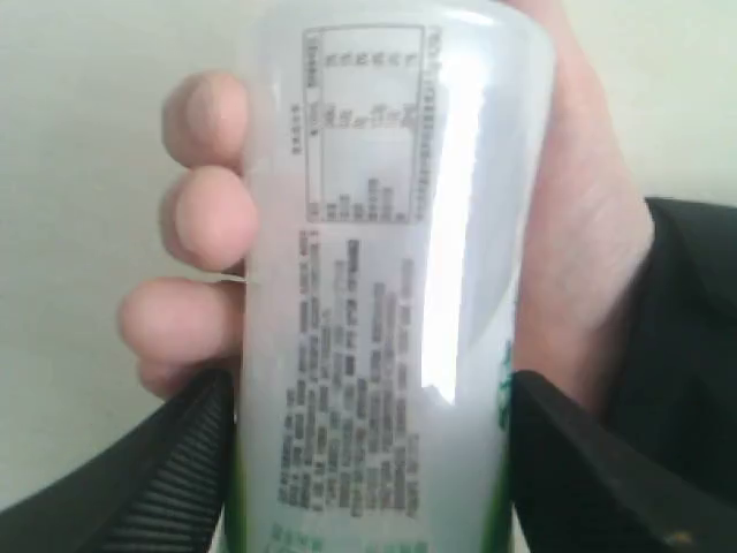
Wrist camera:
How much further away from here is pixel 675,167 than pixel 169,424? 10.6cm
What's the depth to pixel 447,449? 9.3cm
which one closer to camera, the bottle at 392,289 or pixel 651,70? the bottle at 392,289
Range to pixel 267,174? 9.6cm
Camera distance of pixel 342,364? 9.3cm
